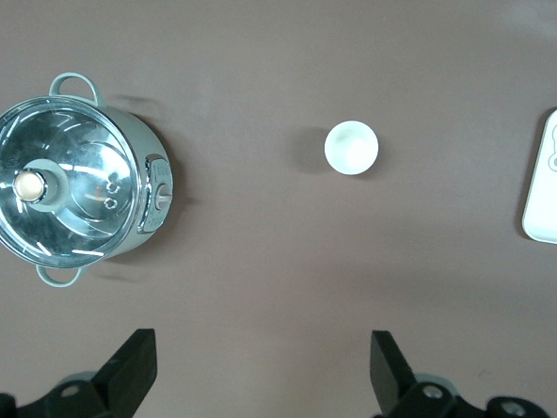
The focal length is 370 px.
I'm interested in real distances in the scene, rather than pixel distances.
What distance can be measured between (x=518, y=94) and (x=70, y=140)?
721 mm

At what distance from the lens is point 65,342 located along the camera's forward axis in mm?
688

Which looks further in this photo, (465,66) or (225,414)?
(225,414)

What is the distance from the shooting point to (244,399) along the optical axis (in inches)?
26.42

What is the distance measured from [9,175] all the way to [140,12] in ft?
1.094

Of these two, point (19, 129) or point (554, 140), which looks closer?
point (19, 129)

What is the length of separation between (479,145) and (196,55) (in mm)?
494

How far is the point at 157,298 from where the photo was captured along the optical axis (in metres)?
0.664

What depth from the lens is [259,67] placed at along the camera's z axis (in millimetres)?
607

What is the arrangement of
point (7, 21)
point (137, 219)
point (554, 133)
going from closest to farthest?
point (137, 219)
point (554, 133)
point (7, 21)

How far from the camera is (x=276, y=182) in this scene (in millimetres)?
625

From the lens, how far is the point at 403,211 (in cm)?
61.2

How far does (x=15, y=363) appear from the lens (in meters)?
0.701

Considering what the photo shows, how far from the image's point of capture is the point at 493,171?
0.593m

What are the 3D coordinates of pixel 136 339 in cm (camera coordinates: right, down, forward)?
(-5.5, 5.1, 14.2)

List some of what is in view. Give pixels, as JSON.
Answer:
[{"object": "pot", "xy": [71, 189]}]

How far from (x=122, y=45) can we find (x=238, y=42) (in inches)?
7.83

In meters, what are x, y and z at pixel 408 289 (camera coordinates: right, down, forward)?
(0.226, 0.140, 0.625)
